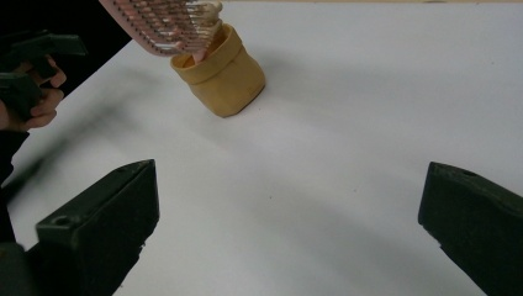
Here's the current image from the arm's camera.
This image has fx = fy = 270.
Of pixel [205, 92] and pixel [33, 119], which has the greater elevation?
Pixel [33, 119]
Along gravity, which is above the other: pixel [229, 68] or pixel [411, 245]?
Pixel [229, 68]
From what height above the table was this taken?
~20.0 centimetres
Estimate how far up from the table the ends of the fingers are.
~11.0 centimetres
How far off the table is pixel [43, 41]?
~13.0 centimetres
